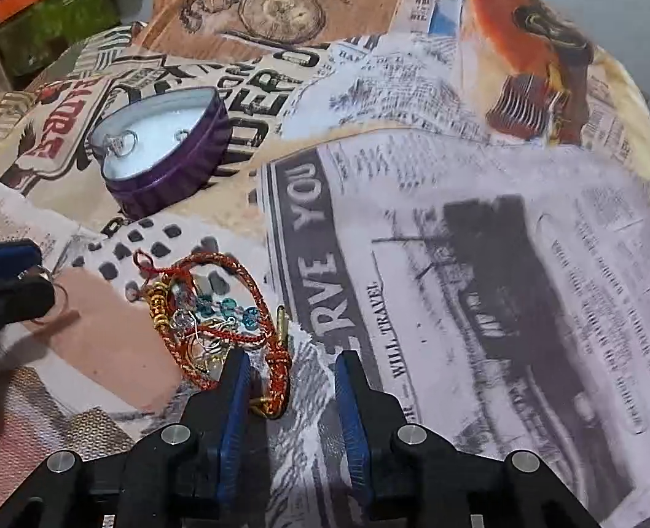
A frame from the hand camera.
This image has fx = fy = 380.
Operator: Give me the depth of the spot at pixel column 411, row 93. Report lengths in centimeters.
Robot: I'd say 24.7 cm.
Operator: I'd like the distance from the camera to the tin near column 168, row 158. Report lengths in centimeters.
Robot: I'd say 19.9 cm.
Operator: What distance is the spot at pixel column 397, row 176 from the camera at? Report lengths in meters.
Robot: Roughly 0.187 m.
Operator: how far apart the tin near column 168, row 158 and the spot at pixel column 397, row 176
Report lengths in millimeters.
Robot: About 128 mm apart.
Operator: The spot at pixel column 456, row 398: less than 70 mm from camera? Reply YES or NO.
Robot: NO
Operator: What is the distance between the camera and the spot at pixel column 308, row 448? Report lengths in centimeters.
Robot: The depth is 10.9 cm.
